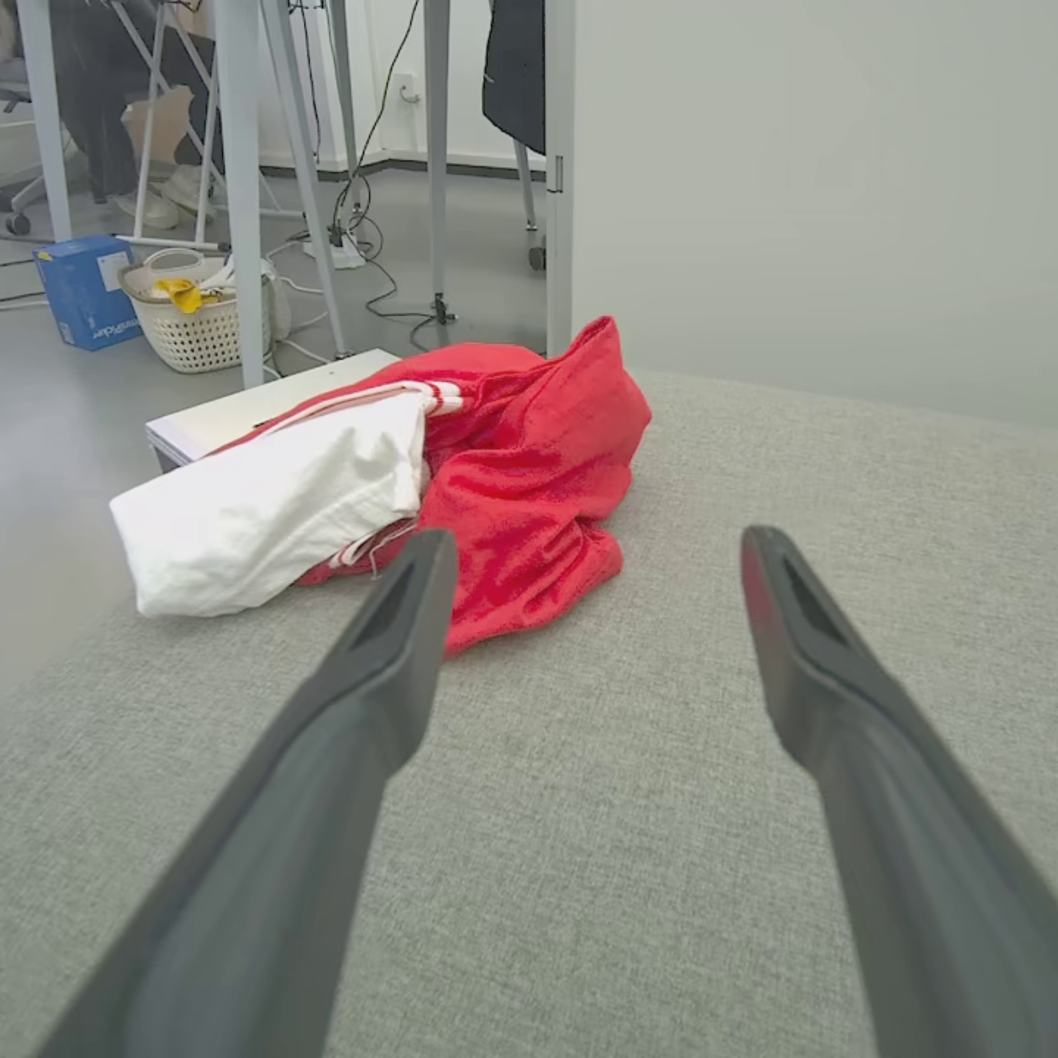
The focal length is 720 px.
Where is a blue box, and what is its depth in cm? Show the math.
Pixel: (83, 262)
Edge pixels: (78, 238), (105, 346)
Size in the image = √((105 − 78)² + (346 − 238)²) = 111 px
Actual size ≈ 19.4 cm
Depth = focal length × actual size / size in the image = 720 × 19.4 / 111 = 125.8 cm
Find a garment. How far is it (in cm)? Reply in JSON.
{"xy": [534, 443], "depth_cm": 27.0}
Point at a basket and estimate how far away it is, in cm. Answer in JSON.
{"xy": [194, 340], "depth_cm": 119.4}
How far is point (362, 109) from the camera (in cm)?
249.9
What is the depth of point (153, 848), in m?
0.206
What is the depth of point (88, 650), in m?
0.273
